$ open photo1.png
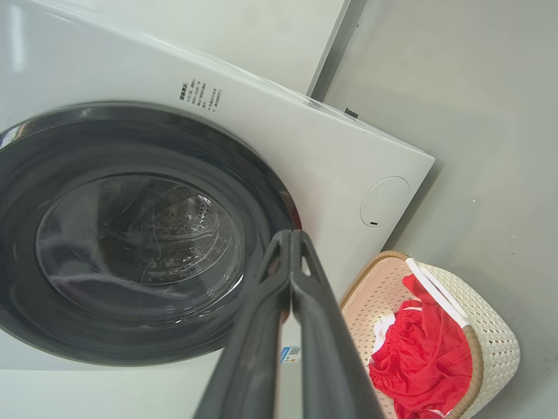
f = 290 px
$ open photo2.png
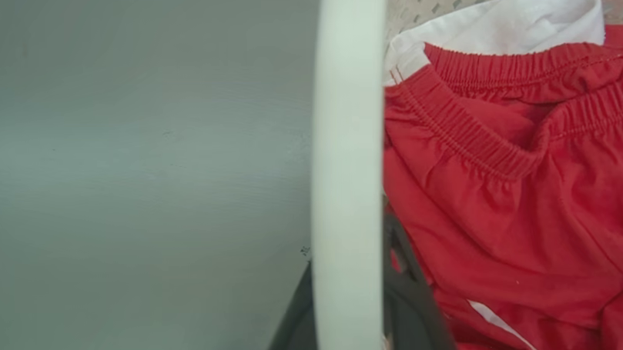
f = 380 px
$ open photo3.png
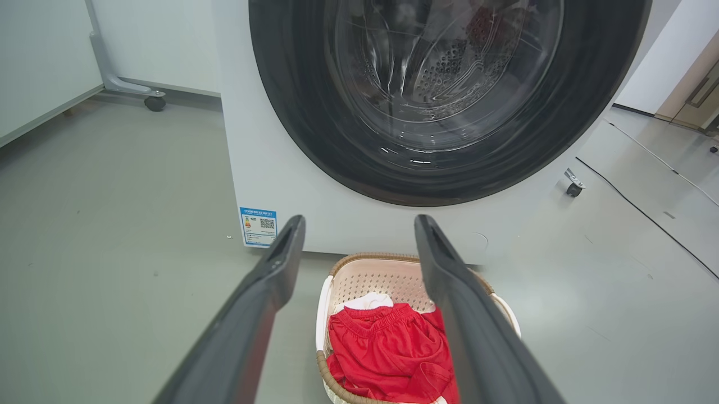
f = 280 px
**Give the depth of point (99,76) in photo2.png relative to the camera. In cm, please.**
34.4

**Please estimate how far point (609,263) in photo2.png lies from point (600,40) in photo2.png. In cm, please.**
10.6

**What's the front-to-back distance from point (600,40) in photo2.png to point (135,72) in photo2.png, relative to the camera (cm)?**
18.0

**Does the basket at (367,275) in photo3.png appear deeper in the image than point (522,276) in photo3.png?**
No

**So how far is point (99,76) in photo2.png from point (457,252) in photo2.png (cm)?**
32.9

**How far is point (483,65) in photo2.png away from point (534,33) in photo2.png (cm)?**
3.5

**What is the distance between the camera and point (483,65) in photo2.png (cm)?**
15.7

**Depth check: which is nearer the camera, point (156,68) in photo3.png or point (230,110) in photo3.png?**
point (230,110) in photo3.png

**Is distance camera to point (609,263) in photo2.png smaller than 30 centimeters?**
Yes

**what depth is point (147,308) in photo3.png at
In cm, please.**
48.3

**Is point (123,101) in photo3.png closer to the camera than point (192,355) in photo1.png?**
No

